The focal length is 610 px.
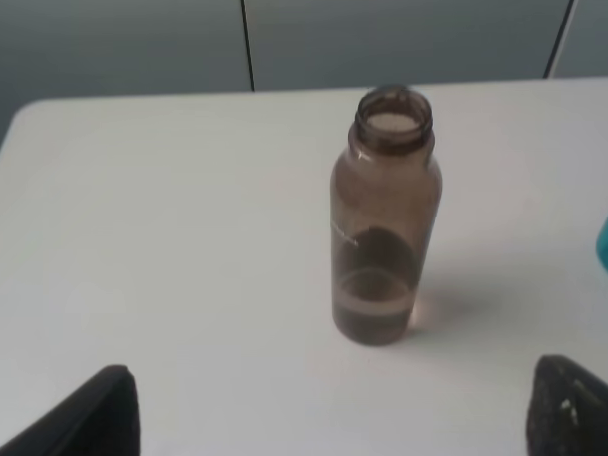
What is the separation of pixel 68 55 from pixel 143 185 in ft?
1.020

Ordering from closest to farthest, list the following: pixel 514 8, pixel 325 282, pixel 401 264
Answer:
pixel 401 264
pixel 325 282
pixel 514 8

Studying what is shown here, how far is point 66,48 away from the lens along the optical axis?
76.7cm

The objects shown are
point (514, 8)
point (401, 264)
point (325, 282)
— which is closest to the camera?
point (401, 264)

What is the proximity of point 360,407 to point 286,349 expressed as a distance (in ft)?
0.228

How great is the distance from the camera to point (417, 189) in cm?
33.2

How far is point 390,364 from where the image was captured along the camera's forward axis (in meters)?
0.449

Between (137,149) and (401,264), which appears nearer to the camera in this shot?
(401,264)

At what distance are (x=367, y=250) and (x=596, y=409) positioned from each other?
0.278 meters

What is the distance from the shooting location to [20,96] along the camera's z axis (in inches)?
32.26

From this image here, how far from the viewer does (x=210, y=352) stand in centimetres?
45.5

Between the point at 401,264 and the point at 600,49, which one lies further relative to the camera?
the point at 600,49

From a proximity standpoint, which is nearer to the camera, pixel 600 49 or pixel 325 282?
pixel 325 282

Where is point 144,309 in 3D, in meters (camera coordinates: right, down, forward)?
(-0.125, 0.064, 0.480)

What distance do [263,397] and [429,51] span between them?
526 millimetres

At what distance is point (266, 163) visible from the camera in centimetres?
58.5

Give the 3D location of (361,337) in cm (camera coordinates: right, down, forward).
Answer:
(4.2, 8.1, 44.9)

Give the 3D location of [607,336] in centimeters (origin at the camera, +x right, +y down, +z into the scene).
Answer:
(22.9, 8.2, 46.3)

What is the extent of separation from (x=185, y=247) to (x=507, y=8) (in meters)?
0.497

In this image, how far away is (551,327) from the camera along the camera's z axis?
46.8 cm

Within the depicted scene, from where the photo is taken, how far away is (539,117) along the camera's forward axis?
62.4 cm

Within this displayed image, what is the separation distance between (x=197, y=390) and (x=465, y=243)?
0.252 metres

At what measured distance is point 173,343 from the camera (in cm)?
46.0
